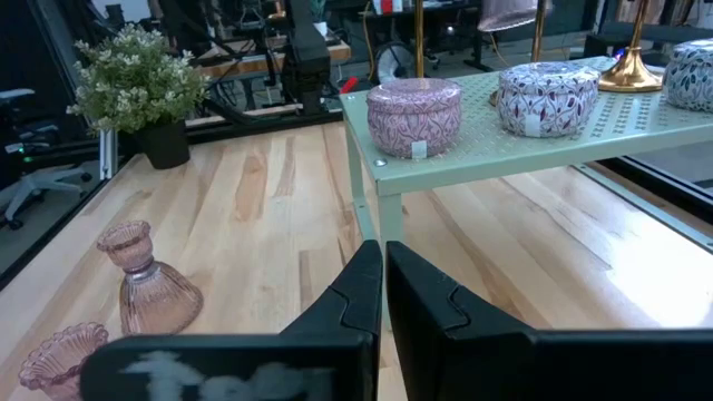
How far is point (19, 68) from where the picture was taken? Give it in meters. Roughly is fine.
about 2.11 meters
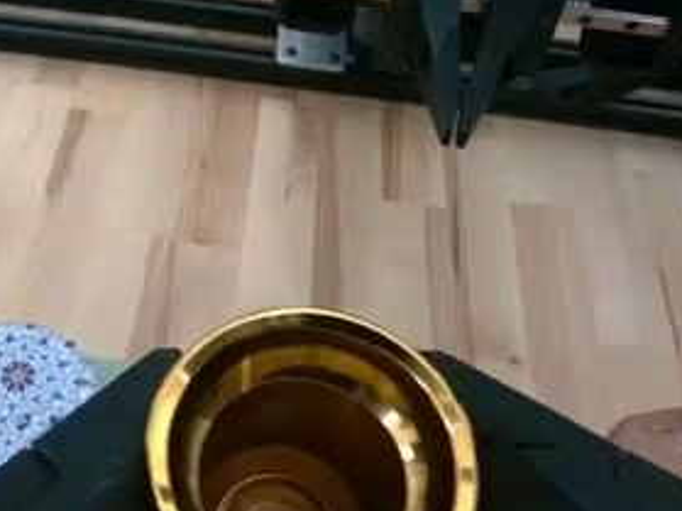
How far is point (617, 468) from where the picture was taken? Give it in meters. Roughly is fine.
about 0.08 meters
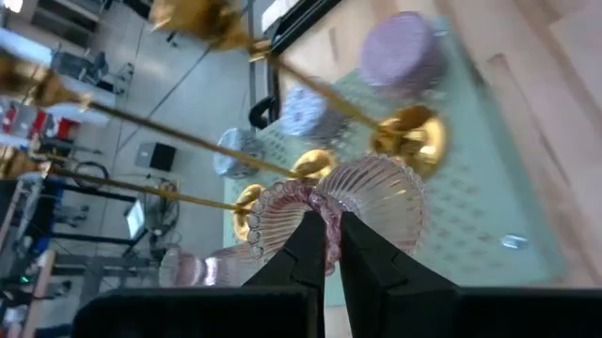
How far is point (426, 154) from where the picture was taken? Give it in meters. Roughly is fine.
about 0.22 meters
